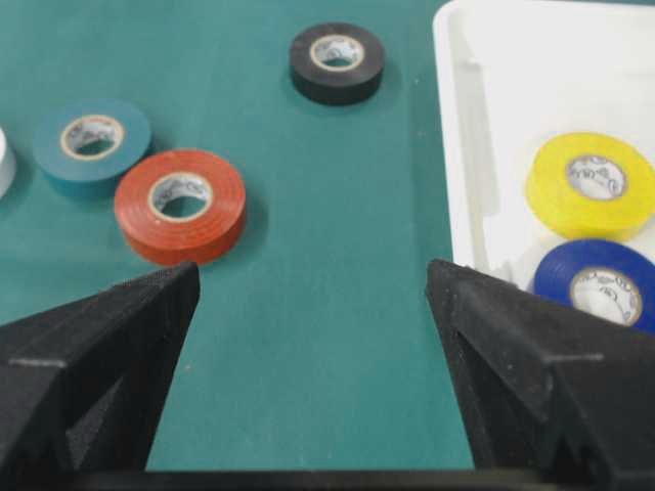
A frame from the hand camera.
Of the two, the red roll at 199,237 and the black tape roll at 338,56, which is closest to the camera?
Answer:
The red roll sits closer.
So how far away from us is the blue roll at 89,142 in this picture (centimeters)? A rough figure will do.
Answer:
Around 42 cm.
Find the true width of the black tape roll at 338,56. In centimeters, please. A rough figure will do.
Answer:
Just about 6 cm.
